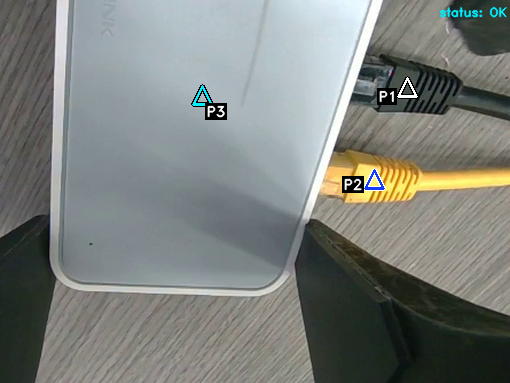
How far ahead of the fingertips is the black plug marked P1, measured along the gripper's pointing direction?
1.6 centimeters
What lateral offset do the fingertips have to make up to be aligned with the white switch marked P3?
Right by 0.8 centimeters
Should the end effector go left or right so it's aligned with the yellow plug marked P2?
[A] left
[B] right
B
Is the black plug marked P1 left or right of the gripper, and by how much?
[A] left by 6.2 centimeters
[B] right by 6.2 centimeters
B
